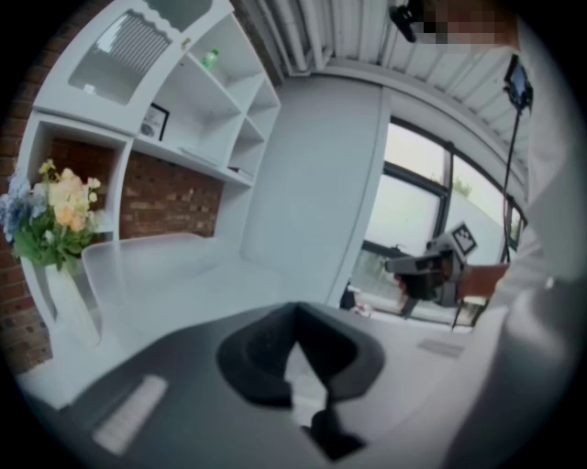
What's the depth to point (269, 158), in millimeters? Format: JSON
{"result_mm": 1148}

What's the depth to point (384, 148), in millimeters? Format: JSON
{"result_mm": 948}

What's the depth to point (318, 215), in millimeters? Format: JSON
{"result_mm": 1109}

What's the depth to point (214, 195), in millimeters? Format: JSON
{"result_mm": 927}

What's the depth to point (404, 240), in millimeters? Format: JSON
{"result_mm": 1257}

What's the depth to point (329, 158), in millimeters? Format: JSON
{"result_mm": 1049}

